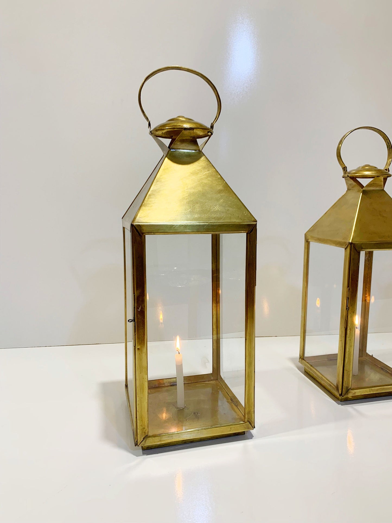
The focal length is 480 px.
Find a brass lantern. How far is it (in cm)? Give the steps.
Location: (187, 296)
Endpoints: (185, 68), (190, 440)
Size in the image = √((190 − 185)² + (440 − 68)²) = 372 px
True size ≈ 53.6 cm
Depth = focal length × true size / size in the image = 480 × 53.6 / 372 = 69.2 cm
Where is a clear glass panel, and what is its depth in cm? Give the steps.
Location: (193, 331)
Endpoints: (177, 234), (190, 429)
Size in the image = √((190 − 177)² + (429 − 234)²) = 195 px
True size ≈ 28.7 cm
Depth = focal length × true size / size in the image = 480 × 28.7 / 195 = 70.6 cm
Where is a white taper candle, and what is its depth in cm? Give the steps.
Location: (179, 376)
Endpoints: (177, 336), (181, 408)
Size in the image = √((181 − 177)² + (408 − 336)²) = 72 px
True size ≈ 10.7 cm
Depth = focal length × true size / size in the image = 480 × 10.7 / 72 = 71.3 cm
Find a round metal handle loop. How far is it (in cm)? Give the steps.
Location: (186, 70)
Endpoints: (142, 83), (218, 93)
Size in the image = √((218 − 142)² + (93 − 83)²) = 77 px
True size ≈ 11.4 cm
Depth = focal length × true size / size in the image = 480 × 11.4 / 77 = 71.1 cm
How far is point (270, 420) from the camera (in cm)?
75.7
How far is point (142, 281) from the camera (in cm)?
64.5
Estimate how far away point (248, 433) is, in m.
0.724
